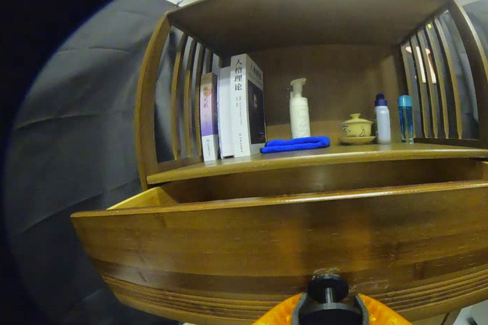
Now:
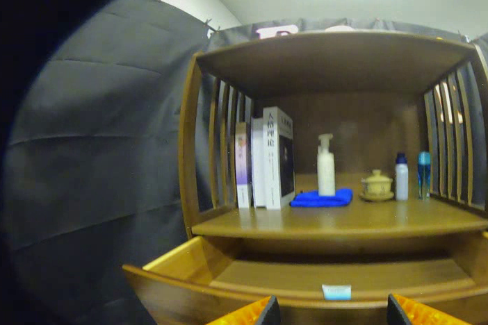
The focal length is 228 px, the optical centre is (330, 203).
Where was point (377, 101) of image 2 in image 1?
[351, 52]
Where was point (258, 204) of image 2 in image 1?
[225, 154]
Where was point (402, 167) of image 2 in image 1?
[382, 108]
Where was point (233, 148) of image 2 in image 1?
[198, 100]
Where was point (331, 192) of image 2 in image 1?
[306, 135]
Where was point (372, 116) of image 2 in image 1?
[346, 65]
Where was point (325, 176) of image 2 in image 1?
[299, 119]
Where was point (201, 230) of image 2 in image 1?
[158, 177]
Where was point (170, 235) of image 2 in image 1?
hidden
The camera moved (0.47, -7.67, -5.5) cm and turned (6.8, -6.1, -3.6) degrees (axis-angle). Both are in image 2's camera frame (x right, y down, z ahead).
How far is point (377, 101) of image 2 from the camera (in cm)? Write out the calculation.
Same point in image 1: (351, 52)
Lens distortion: too large to triangulate
Estimated depth ≈ 61.8 cm
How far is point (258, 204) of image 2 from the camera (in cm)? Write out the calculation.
Same point in image 1: (225, 154)
Lens distortion: too large to triangulate
Estimated depth ≈ 52.7 cm
